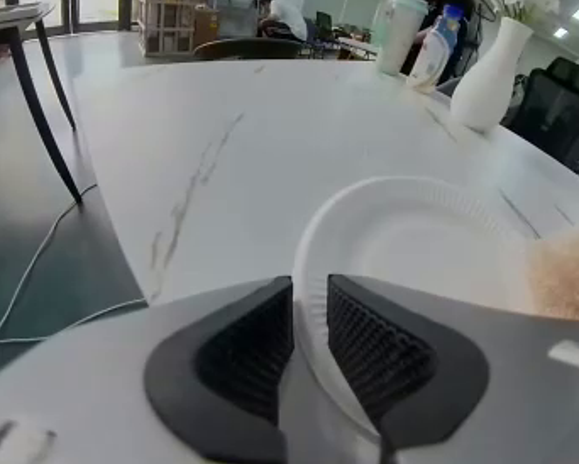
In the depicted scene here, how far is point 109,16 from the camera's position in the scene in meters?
2.268

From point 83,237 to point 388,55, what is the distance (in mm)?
1366

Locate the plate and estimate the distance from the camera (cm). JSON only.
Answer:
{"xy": [419, 244], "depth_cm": 14.9}

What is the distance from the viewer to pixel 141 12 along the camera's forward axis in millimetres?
1915

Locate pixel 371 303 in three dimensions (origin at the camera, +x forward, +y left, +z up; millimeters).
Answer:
(86, -27, -25)

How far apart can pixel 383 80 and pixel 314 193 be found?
1.425ft

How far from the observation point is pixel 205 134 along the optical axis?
19.2cm

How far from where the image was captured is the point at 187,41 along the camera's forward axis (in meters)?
2.238

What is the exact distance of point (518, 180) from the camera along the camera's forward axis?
0.894ft

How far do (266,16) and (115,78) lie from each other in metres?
3.445

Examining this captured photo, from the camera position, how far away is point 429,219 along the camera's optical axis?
0.499 ft

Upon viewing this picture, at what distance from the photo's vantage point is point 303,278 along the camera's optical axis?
13.2cm

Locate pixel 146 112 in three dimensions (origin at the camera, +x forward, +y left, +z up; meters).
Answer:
(0.194, 0.130, 0.098)

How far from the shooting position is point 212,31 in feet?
8.573

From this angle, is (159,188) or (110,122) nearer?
(159,188)

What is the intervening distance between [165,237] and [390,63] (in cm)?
60.6

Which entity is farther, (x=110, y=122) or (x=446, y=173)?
(x=446, y=173)

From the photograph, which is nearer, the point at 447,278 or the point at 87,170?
the point at 447,278
